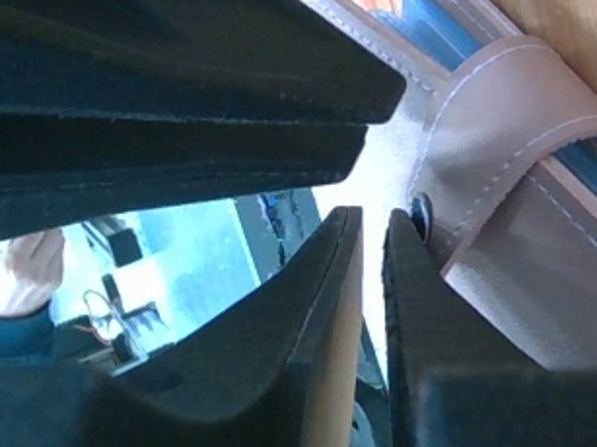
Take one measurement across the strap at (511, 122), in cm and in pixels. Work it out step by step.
Real size ≈ 3.5 cm
Edges: (411, 192), (578, 77)
Apparent size = √((578 − 411)² + (192 − 77)²) = 203 px
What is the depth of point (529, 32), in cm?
14.5
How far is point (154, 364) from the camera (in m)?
0.08
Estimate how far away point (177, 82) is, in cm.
10.5
